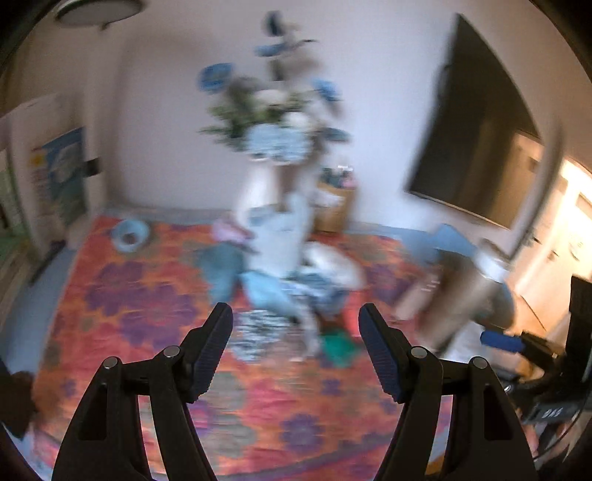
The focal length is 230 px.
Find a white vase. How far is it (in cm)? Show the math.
Pixel: (262, 187)
Edge pixels: (241, 188), (279, 201)
Size in pixels = √((279 − 241)² + (201 − 188)²) = 40 px
Real size ≈ 7.2 cm
Distance = focal length × real size ÷ size in pixels = 230 × 7.2 ÷ 40 = 41.4 cm
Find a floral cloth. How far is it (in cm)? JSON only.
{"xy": [272, 418], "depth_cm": 19.6}
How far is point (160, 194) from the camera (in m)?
0.445
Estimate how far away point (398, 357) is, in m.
0.071
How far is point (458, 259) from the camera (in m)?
0.500
